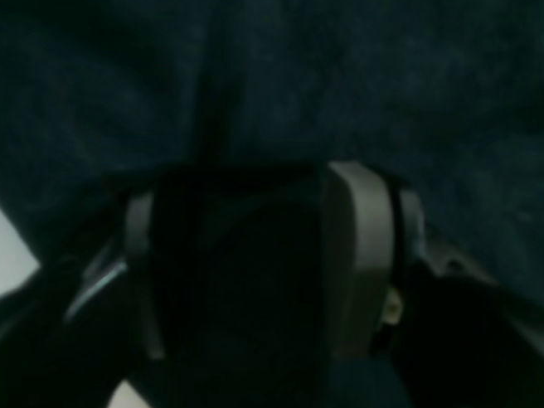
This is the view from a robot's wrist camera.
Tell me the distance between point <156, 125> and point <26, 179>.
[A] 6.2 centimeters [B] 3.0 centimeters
B
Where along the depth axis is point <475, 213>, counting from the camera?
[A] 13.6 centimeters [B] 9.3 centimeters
A
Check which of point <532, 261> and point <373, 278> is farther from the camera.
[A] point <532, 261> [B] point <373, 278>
A
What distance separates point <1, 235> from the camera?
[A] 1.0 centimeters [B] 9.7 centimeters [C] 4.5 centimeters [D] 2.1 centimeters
B
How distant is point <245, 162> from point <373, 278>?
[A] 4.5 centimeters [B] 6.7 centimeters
A
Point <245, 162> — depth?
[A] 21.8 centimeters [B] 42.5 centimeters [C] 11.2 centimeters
C
